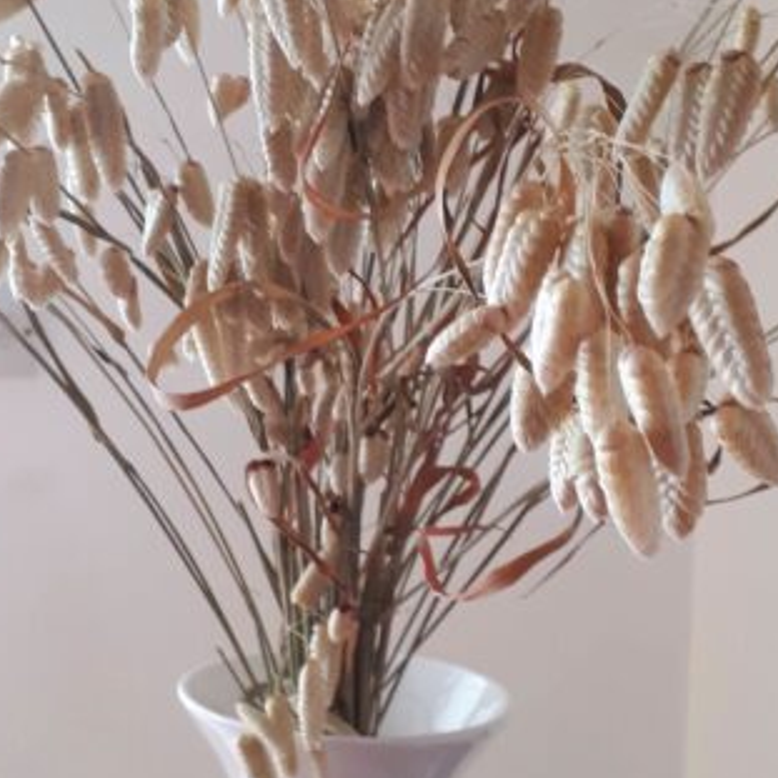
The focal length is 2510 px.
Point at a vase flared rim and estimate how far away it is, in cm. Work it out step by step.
Pixel: (409, 711)
Edges: (176, 694), (506, 709)
Size in the image = sqrt((506 - 176)^2 + (709 - 694)^2) = 330 px
True size ≈ 12.7 cm
Distance = focal length * true size / size in the image = 2510 * 12.7 / 330 = 96.6 cm
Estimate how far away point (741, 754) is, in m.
1.704
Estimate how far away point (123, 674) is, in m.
1.432
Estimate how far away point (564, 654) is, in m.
1.666
